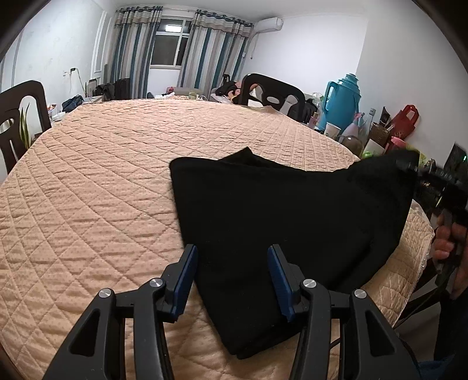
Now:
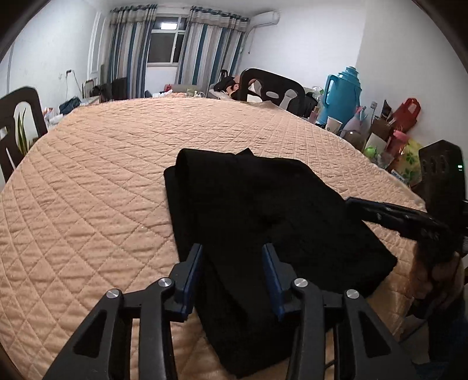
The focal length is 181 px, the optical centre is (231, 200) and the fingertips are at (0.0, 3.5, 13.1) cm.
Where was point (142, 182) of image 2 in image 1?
[146, 175]
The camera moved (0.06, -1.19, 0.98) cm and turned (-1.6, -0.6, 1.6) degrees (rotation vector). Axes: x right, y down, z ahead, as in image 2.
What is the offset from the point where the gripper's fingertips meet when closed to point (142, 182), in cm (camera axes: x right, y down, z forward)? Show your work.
Same point in image 1: (146, 175)
Lens distortion: small
With the camera's turn undone = (146, 175) rotated by (1.6, 0.6, -1.6) degrees = (147, 172)
Parallax in y = 172 - 182 = -10 px
Pixels from centre = 172 - 200 = -28 px
Depth = (focal length * move down - pixels from centre * move ahead) / parallax = (181 * (-1.19) - (-28) * 0.98) / (-10) = (-215.39 - (-27.44)) / (-10) = -187.95 / (-10) = 18.8 cm
Right of the camera: about -10.1 cm
Down from the camera: about -2.1 cm
Offset = (right, down, depth) - fingertips = (-10.1, -2.1, 18.8) - (0.0, 3.5, 13.1) = (-10.1, -5.6, 5.7) cm
Between the fingers? no
